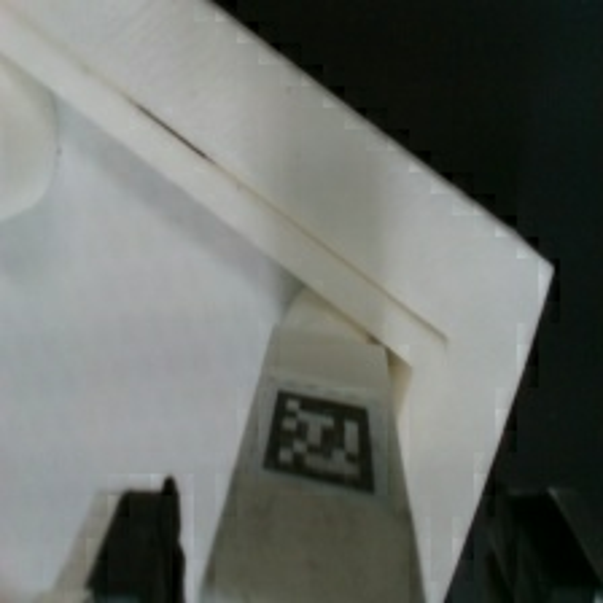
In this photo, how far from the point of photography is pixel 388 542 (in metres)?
0.06

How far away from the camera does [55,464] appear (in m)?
0.17

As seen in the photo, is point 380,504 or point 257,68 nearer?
point 380,504

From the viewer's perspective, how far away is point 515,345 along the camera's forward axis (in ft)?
0.39

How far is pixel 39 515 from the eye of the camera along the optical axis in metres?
0.17

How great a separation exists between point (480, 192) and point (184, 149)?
91 millimetres

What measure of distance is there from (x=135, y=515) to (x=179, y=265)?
8.0 cm

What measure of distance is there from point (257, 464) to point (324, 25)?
0.298 feet

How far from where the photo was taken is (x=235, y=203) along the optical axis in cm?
11.7

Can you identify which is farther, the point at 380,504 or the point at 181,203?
the point at 181,203

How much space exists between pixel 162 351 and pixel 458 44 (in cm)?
11.5

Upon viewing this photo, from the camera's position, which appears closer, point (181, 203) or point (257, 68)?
point (257, 68)

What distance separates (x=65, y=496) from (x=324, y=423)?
13.6cm

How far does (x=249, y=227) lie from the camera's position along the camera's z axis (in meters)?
0.12

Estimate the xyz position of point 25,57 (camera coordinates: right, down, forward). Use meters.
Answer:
(-0.077, -0.037, 0.116)

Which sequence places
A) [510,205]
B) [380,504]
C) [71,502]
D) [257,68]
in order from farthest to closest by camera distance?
1. [71,502]
2. [510,205]
3. [257,68]
4. [380,504]

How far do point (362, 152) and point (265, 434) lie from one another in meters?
0.06

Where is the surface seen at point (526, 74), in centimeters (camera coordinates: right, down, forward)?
(6.7, -3.8, 13.1)

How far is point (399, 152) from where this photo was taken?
0.11 meters

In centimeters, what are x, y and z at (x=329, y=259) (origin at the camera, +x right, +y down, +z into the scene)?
(0.7, -0.6, 11.8)

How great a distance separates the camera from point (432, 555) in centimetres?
13.0

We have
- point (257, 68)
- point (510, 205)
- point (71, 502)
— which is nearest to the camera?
point (257, 68)

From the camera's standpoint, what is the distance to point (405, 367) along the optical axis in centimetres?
12.1
